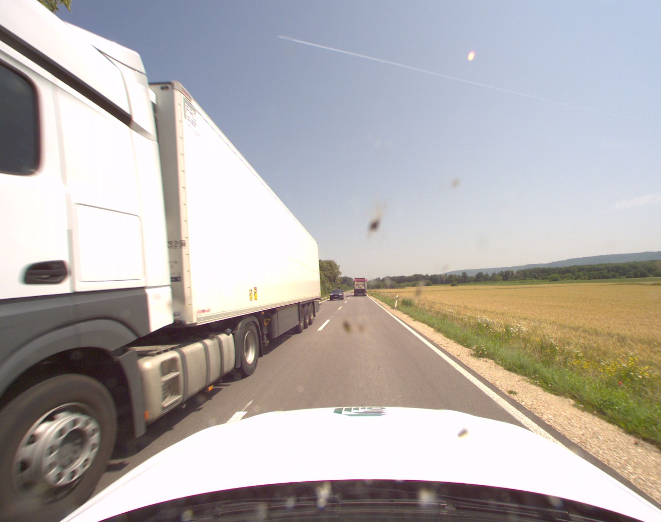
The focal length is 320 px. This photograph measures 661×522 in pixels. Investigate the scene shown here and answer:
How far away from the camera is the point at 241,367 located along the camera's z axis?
533 centimetres

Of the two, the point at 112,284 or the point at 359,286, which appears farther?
the point at 359,286

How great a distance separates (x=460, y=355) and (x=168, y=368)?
5811mm

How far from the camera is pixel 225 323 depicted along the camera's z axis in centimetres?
616

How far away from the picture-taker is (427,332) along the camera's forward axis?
1068cm

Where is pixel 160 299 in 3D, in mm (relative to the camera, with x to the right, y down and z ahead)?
(-1707, 399, 3371)

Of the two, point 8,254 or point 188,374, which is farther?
point 188,374

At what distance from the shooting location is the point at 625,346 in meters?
6.73

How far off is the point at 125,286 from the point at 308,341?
681 cm

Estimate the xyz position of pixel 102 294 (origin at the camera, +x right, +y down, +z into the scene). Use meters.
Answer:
(-1.82, 0.28, 2.72)

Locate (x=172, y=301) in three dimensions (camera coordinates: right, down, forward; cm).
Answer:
(-173, 45, 364)

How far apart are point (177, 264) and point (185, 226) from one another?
1.65ft

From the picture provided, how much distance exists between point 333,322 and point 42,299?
41.1 feet

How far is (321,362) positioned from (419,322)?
9.02 m

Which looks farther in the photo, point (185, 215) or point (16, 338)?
point (185, 215)

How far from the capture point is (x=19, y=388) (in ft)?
7.36

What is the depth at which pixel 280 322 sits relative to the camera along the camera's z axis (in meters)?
8.82

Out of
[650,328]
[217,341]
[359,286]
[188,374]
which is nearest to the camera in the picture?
[188,374]

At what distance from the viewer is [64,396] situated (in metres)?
2.26

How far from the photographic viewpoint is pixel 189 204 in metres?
4.24

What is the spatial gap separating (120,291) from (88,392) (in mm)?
849

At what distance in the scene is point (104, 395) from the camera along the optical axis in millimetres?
2583

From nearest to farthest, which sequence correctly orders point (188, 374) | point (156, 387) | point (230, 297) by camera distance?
point (156, 387), point (188, 374), point (230, 297)
